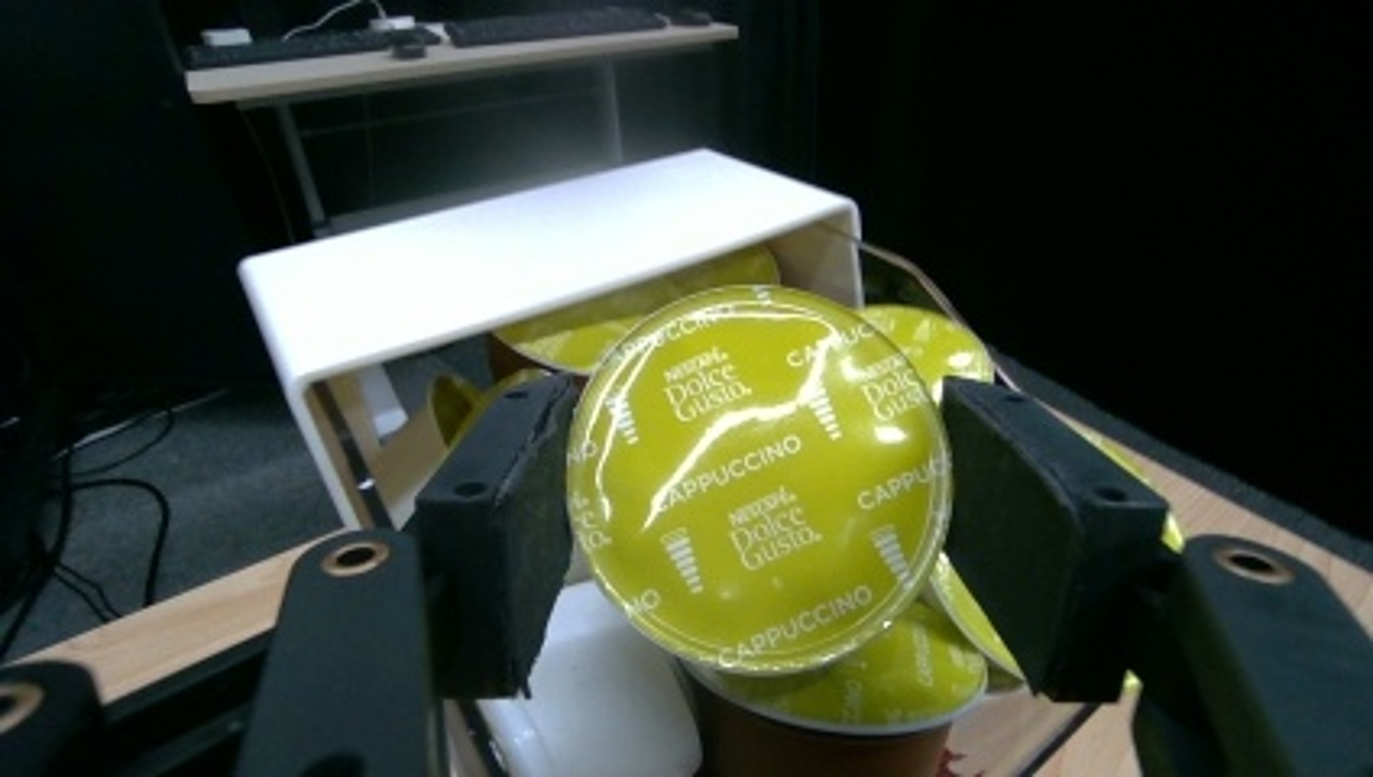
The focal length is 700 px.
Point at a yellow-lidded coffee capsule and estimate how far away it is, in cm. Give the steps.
Position in the image: (756, 487)
Endpoints: (624, 611), (892, 344)
Size in the image = √((892 - 624)² + (611 - 344)²) = 378 px
Actual size ≈ 4.9 cm
Depth = focal length × actual size / size in the image = 700 × 4.9 / 378 = 9.1 cm
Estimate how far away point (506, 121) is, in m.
1.628
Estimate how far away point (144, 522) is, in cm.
124.6
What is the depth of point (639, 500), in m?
0.088
